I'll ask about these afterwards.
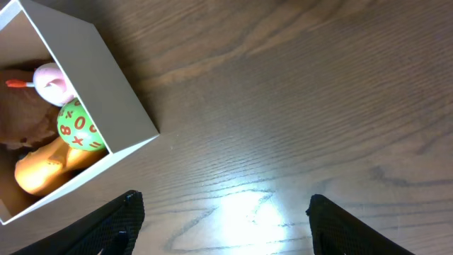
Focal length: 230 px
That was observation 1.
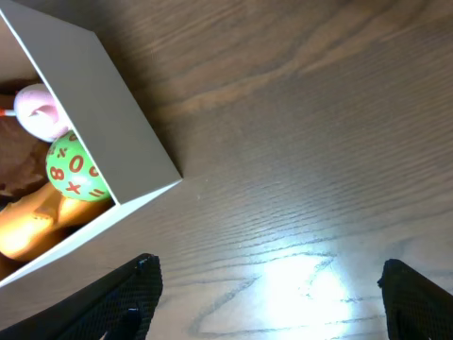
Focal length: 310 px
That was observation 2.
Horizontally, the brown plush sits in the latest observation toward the left.
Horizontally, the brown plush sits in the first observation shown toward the left.
